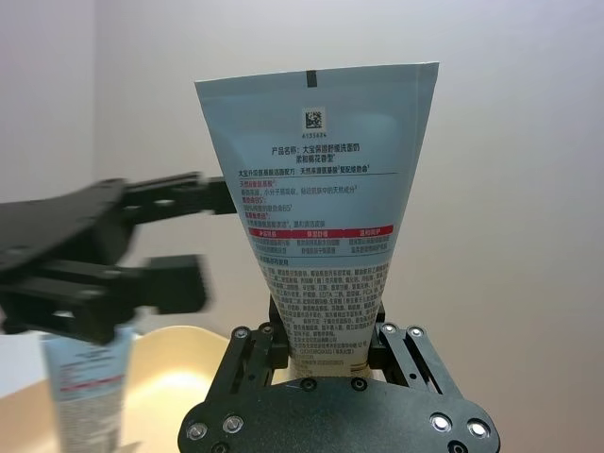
Input: From where the camera stands, is the point at [10, 157] or the upright tube at [321, 202] closer?
Output: The upright tube at [321, 202] is nearer the lens.
Input: How far back from the lens is the point at [329, 385]?
Output: Approximately 12.0 centimetres.
Input: Give me the depth of the point at [68, 140].
Output: It's roughly 66.3 centimetres from the lens.
Input: Relative to the camera, is the point at [150, 427] farther off than the point at [364, 209]?
Output: yes
Input: Along the viewing direction, how far away is the point at [444, 63]?
Output: 34.1 centimetres.
